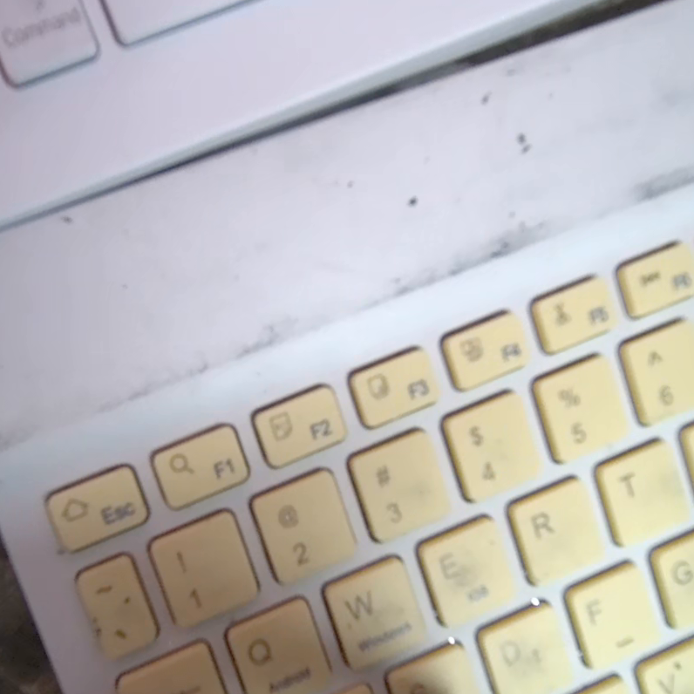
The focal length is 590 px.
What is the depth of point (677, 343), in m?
0.10
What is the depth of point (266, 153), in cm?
8.9
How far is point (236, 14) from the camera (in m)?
0.09
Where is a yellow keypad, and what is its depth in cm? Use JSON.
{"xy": [298, 513], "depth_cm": 8.9}
